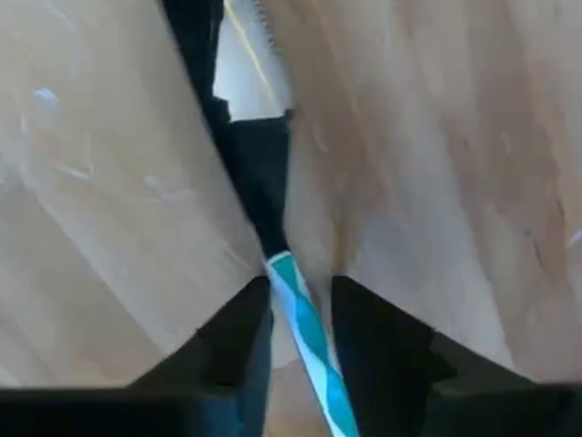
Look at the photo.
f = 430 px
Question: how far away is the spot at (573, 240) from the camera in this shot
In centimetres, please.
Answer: 11.1

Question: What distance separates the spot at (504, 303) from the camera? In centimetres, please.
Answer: 12.0

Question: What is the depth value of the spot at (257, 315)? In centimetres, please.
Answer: 7.9

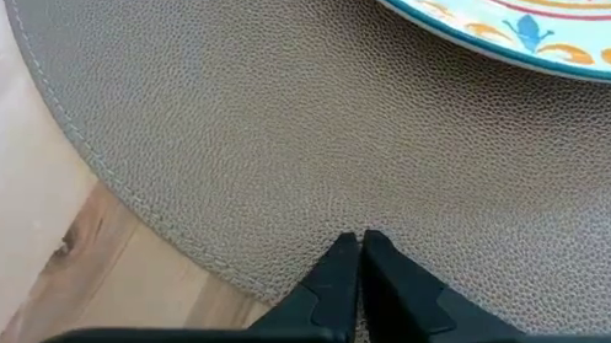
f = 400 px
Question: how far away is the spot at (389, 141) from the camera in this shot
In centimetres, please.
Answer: 11.6

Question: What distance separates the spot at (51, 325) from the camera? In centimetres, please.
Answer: 9.9

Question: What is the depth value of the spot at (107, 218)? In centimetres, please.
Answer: 10.6

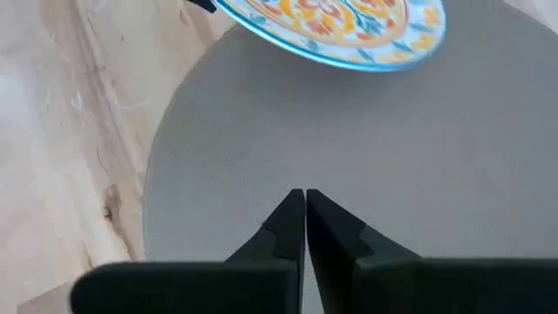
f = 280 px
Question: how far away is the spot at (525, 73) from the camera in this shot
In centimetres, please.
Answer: 22.5

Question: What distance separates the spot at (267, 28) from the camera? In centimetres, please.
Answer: 15.0

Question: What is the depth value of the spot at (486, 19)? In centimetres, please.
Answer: 23.6

